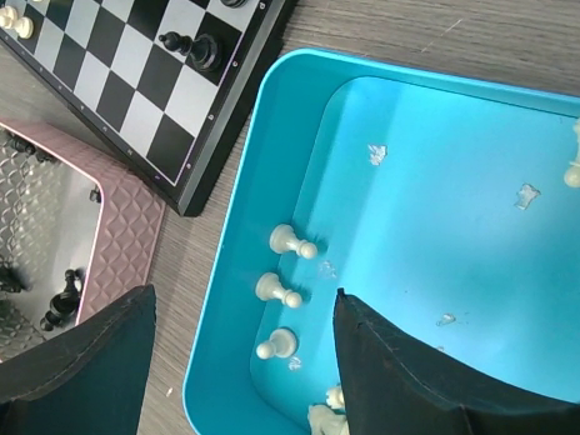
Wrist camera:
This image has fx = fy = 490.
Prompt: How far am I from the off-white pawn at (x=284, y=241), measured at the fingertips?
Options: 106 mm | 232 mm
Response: 106 mm

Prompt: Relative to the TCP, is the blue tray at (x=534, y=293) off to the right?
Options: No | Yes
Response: Yes

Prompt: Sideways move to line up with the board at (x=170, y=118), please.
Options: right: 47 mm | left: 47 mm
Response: left: 47 mm

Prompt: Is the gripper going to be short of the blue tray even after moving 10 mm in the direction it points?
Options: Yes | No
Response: Yes

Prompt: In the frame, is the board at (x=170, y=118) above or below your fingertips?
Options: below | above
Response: above

